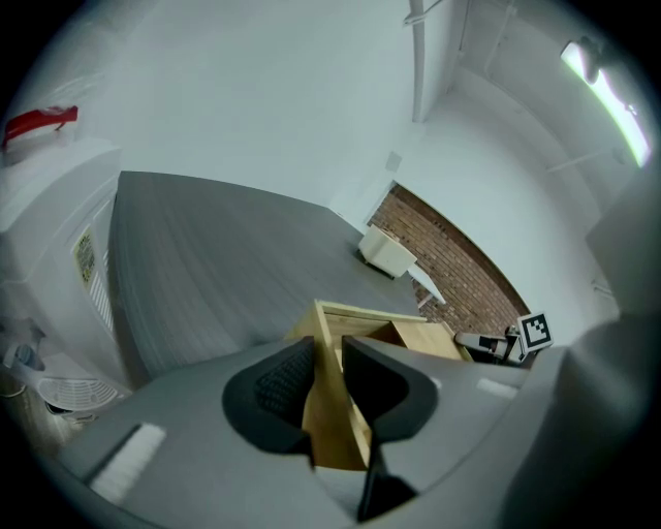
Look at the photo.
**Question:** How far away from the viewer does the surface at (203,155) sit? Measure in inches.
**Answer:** 12.8 in.

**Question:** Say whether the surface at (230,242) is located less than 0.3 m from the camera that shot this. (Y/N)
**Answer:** Y.

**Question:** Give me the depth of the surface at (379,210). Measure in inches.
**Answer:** Estimated at 75.6 in.

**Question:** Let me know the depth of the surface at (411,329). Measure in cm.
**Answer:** Its depth is about 19.6 cm.

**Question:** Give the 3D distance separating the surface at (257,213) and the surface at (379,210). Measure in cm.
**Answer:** Roughly 184.9 cm.

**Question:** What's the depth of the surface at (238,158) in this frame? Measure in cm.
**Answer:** The camera is 42.2 cm from the surface at (238,158).

